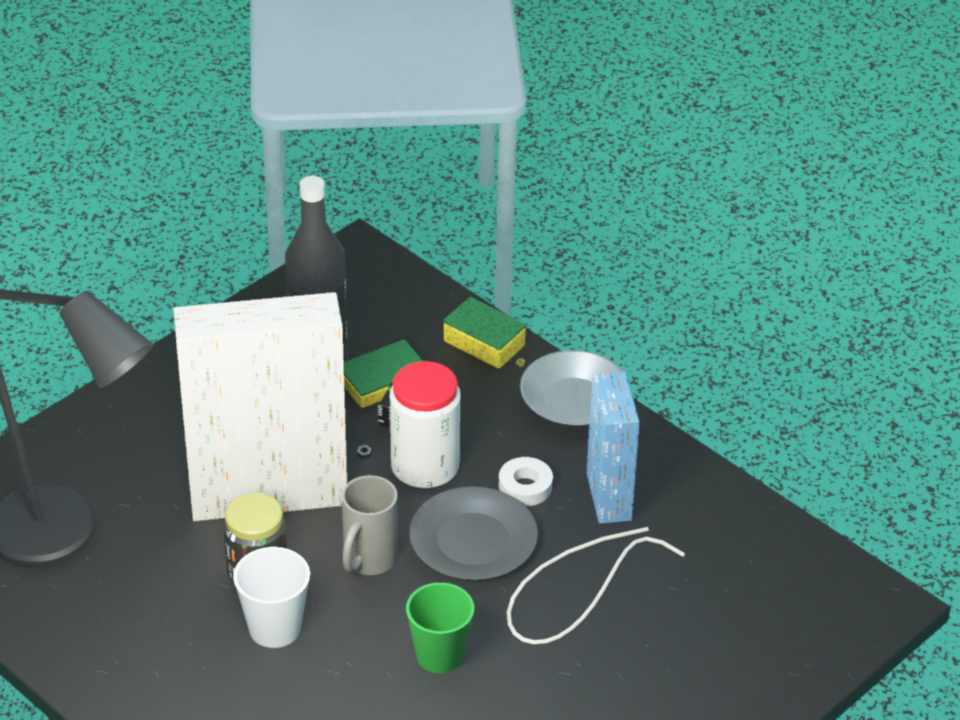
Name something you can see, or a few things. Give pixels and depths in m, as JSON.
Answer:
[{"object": "plate", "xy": [564, 385], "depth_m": 3.252}, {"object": "box", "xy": [612, 447], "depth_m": 2.987}]

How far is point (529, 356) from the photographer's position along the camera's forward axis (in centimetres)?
329.8

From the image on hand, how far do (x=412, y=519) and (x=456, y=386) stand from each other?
0.565ft

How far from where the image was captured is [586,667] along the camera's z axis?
290.2cm

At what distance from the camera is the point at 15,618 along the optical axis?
2.946m

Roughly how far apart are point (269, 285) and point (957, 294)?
1474 millimetres

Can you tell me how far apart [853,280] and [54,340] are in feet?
4.563

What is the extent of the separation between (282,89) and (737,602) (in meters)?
1.395

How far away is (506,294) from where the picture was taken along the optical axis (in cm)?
423.5

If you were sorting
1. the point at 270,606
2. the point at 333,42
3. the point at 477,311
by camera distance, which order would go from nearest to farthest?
the point at 270,606, the point at 477,311, the point at 333,42

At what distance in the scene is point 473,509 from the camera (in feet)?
10.106

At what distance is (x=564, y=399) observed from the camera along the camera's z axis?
3.232 metres

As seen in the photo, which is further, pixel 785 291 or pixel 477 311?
pixel 785 291

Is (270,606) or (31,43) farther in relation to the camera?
(31,43)

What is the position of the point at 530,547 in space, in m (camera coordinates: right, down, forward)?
(0.061, 0.227, 3.022)

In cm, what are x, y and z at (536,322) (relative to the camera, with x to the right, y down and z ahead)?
(9.7, -6.4, 428.3)

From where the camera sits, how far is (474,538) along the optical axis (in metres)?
3.047

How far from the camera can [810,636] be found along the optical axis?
2943 millimetres
